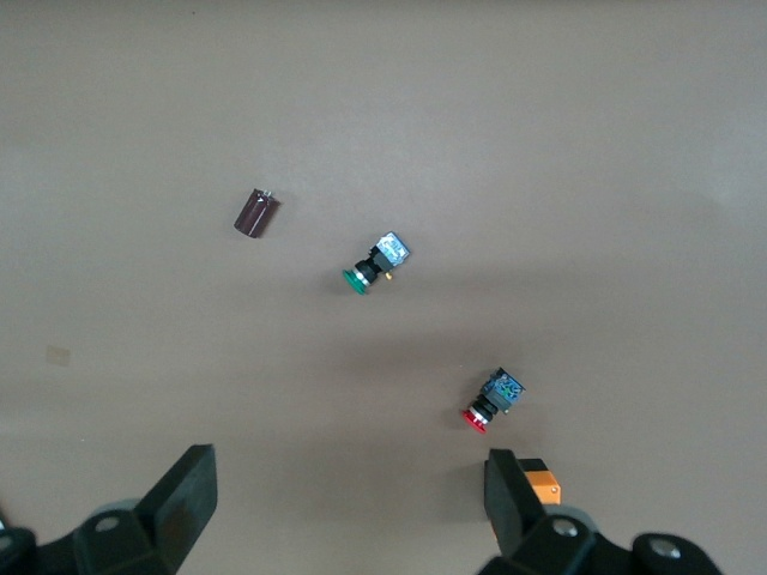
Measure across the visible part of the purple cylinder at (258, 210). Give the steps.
Real size ≈ 5.5 cm
Edges: (245, 233), (269, 192)
Apparent size = sqrt((269 - 245)^2 + (233 - 192)^2) = 48 px
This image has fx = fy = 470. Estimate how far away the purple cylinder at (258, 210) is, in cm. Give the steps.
Distance from the camera = focal length * real size / apparent size = 470 * 5.5 / 48 = 53.9 cm
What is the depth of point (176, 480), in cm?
12.7
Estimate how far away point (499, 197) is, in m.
0.550
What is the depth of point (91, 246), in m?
0.562
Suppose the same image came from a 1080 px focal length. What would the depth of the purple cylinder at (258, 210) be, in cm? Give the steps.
Distance from the camera = focal length * real size / apparent size = 1080 * 5.5 / 48 = 123.8 cm
